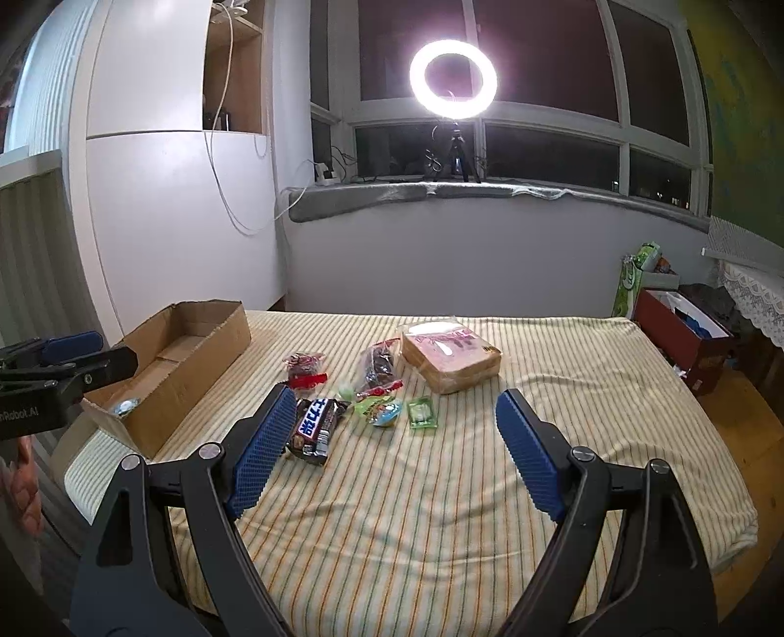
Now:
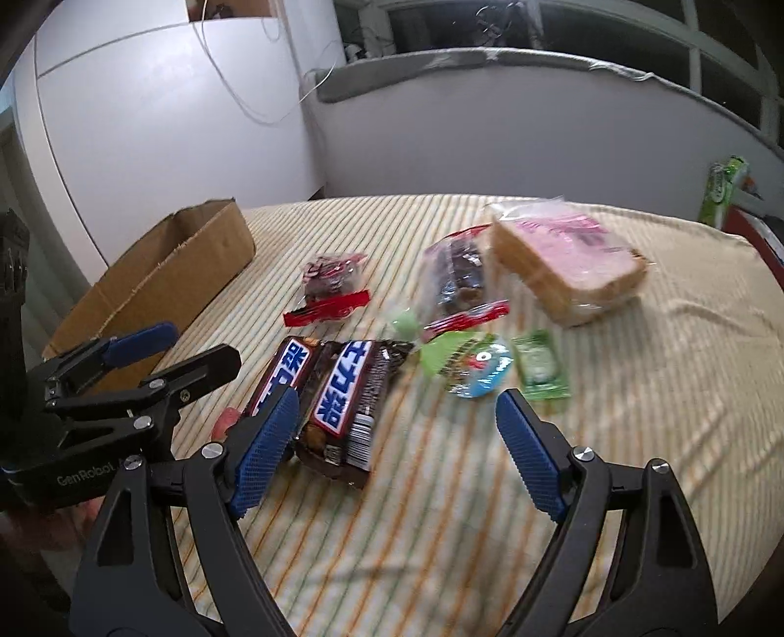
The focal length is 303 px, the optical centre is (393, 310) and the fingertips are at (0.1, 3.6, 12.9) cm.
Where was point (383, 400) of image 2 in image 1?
[334, 427]
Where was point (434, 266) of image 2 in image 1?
[365, 362]
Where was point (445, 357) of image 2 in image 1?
[367, 406]
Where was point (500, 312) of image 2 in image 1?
[398, 386]
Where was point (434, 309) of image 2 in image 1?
[363, 385]
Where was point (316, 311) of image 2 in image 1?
[295, 383]
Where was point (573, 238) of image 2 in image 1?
[449, 343]
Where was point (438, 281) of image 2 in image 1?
[366, 370]
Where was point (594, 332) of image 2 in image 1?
[460, 396]
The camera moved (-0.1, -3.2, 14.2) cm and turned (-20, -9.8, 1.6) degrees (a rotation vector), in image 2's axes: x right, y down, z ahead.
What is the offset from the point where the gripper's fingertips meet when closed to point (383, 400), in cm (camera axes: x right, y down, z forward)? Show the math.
Match in image 1: (334, 427)
Lens distortion: too large to triangulate
Depth by eye ≈ 14.2 cm
Right of the camera ≈ -0.5 cm
Down from the camera ≈ 4.4 cm
From the fingertips = (right, down, depth) - fingertips = (-0.5, 4.4, 14.2) - (0.1, 3.6, 12.9) = (-0.6, 0.8, 1.3) cm
Between the fingers? maybe
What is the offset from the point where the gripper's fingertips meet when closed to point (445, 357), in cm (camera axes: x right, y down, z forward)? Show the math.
Match in image 1: (367, 406)
Lens distortion: too large to triangulate
Depth by eye ≈ 14.7 cm
Right of the camera = (x - centre x) · depth / focal length = (445 - 393) · 14.7 / 303 = 2.5 cm
Down from the camera = (y - centre y) · depth / focal length = (357 - 310) · 14.7 / 303 = 2.3 cm
From the fingertips = (right, down, depth) - fingertips = (2.5, 2.3, 14.7) - (0.1, 3.6, 12.9) = (2.4, -1.3, 1.8) cm
Between the fingers? no
